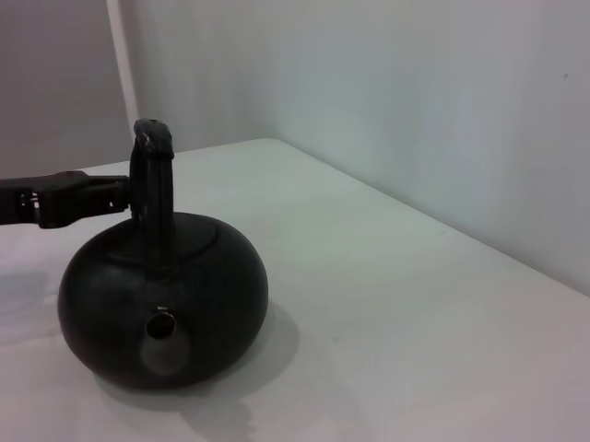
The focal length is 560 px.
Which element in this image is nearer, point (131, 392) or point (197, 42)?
point (131, 392)

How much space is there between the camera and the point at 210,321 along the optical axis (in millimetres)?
309

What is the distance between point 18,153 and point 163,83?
0.347 m

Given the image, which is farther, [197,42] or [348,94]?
[197,42]

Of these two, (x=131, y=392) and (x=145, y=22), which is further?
(x=145, y=22)

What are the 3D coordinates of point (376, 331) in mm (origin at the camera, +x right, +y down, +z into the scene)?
(53, 77, 395)

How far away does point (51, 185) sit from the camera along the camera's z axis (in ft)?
1.169

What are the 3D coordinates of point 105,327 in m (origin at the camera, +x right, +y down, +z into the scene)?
(-0.108, 0.058, 0.312)

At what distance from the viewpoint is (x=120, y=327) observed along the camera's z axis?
0.308 m

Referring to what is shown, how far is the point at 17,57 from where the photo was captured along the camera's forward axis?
1156mm

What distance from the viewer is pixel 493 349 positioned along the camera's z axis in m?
0.373

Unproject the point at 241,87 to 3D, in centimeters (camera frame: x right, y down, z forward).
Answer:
(-9.4, -21.2, 87.4)

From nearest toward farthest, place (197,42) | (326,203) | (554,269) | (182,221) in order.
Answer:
(182,221), (554,269), (326,203), (197,42)

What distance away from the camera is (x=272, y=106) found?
31.64 inches

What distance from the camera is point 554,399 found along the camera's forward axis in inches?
13.00

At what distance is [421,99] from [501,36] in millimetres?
108

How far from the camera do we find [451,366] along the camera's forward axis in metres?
0.358

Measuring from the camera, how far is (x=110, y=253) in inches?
13.00

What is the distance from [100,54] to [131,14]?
116 mm

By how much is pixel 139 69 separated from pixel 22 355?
1067mm

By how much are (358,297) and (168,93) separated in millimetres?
899

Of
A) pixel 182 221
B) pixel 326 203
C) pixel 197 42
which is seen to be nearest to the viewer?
pixel 182 221

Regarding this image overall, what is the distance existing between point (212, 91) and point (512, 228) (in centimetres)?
64.7
